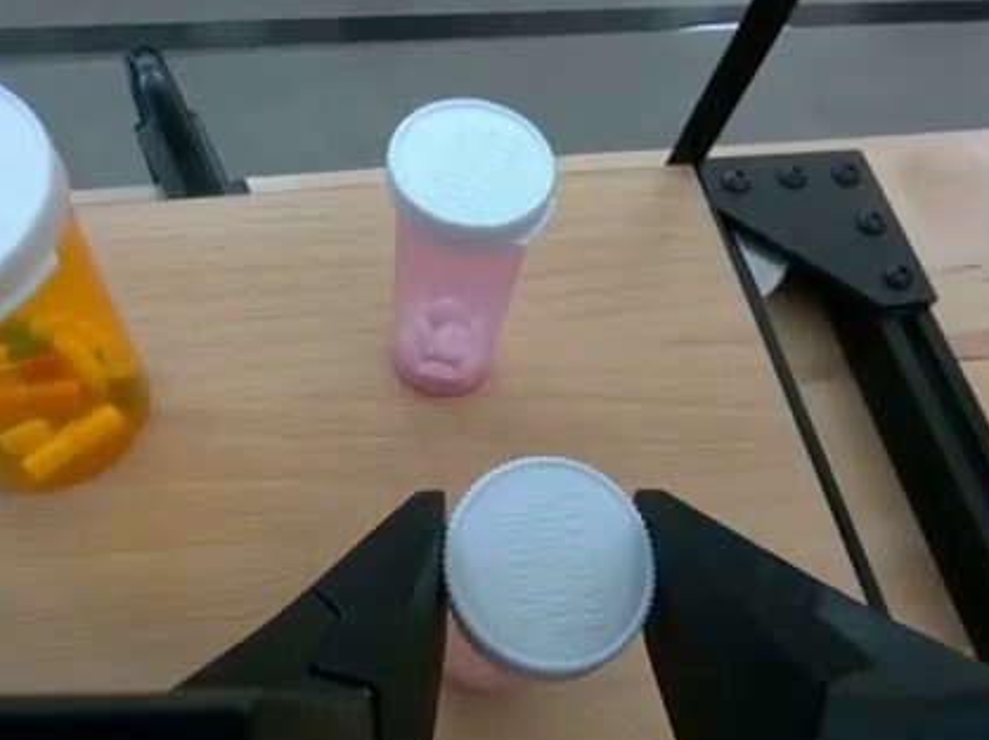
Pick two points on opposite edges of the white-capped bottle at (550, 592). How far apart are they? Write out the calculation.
True span ≈ 2.7 cm
Edge pixels: (550, 457), (550, 679)
Span in the image = 679 − 457 = 222 px
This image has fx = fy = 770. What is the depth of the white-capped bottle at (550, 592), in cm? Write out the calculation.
Depth = focal length × true span ÷ span in the image = 770 × 2.7 ÷ 222 = 9.4 cm
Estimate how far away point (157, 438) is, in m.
0.158
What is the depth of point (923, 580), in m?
0.215
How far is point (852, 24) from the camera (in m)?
1.630
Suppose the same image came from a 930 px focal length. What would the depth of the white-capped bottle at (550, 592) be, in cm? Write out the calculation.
Depth = focal length × true span ÷ span in the image = 930 × 2.7 ÷ 222 = 11.3 cm
